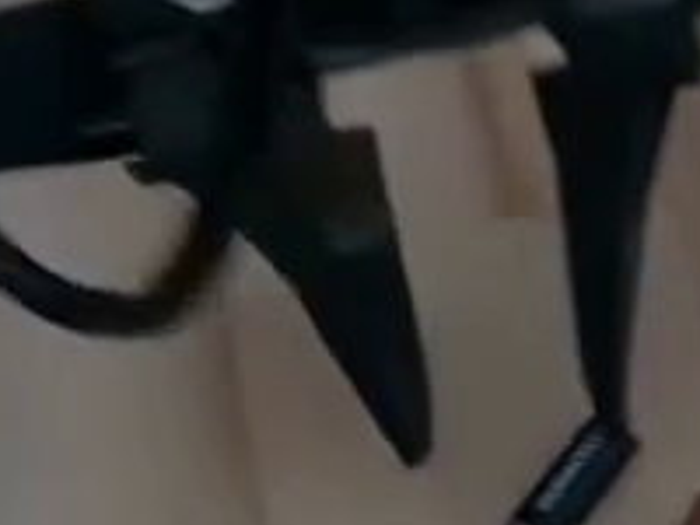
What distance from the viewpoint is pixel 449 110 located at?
322mm

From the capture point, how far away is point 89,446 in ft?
0.962

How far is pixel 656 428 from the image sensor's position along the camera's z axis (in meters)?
0.256

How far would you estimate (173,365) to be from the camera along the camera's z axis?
0.299 metres

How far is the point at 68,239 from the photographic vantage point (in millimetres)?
329

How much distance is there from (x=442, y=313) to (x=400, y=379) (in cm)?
5.5

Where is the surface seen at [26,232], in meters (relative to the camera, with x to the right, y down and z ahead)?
(-0.082, -0.006, 0.334)

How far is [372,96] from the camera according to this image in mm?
331

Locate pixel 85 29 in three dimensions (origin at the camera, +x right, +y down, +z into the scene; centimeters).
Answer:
(-4.4, -4.0, 22.7)

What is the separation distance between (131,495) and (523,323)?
0.329 ft

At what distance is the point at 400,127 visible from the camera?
0.323 meters

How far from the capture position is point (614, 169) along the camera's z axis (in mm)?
205

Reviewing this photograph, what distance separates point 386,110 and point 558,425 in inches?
4.25

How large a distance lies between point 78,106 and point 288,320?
87 millimetres

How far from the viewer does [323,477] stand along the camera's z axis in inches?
10.70

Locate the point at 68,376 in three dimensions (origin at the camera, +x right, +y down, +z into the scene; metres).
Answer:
(-0.067, 0.029, 0.305)

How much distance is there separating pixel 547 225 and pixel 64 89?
0.398 feet
